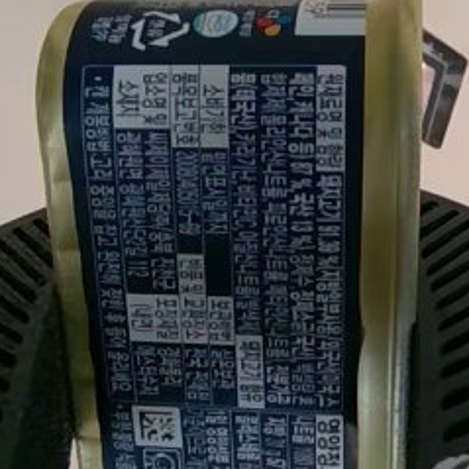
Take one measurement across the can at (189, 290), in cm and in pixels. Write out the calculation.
Real size ≈ 4.8 cm
Edge pixels: (57, 290), (415, 290)
Size in pixels = 415 - 57 = 358 px
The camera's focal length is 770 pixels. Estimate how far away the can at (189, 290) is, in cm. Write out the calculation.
Depth = focal length * real size / size in pixels = 770 * 4.8 / 358 = 10.3 cm
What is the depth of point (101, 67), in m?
0.096
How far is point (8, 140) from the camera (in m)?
0.252
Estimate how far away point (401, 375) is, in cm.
10.1
